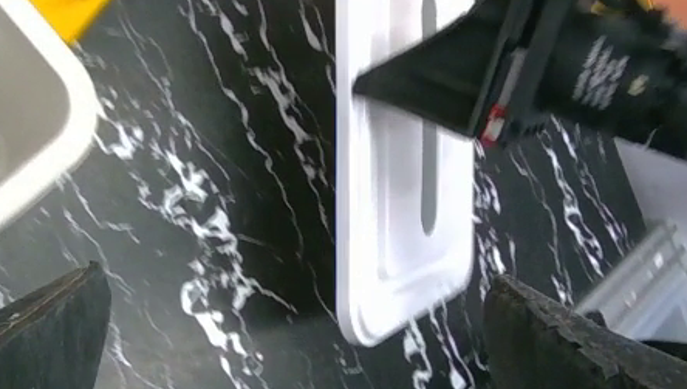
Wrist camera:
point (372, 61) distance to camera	0.411 m.
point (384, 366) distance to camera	0.533 m.
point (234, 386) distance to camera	0.452 m.
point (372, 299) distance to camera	0.416 m.
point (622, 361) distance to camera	0.092 m.
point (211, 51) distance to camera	0.475 m.
